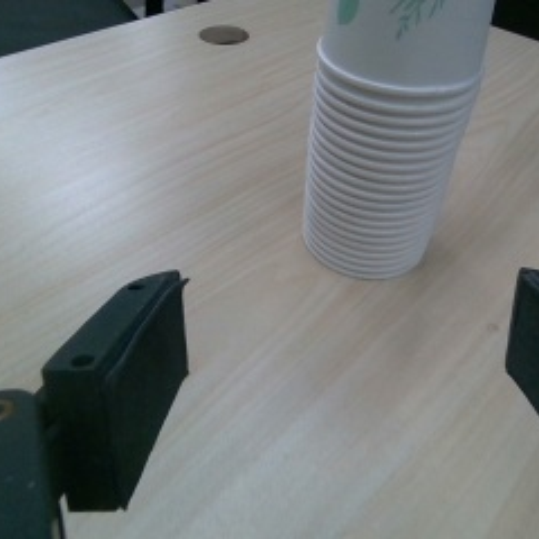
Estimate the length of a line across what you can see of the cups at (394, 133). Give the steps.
True size ≈ 6.7 cm
Edge pixels: (311, 120), (460, 145)
Size in the image = √((460 - 311)² + (145 - 120)²) = 151 px
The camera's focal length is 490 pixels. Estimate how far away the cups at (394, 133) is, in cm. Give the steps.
Distance from the camera = focal length × true size / size in the image = 490 × 6.7 / 151 = 21.7 cm
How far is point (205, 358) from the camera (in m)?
0.224
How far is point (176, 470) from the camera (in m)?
0.188
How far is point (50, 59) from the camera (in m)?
0.421
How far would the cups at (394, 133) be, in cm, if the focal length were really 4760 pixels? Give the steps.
Distance from the camera = focal length × true size / size in the image = 4760 × 6.7 / 151 = 211.2 cm
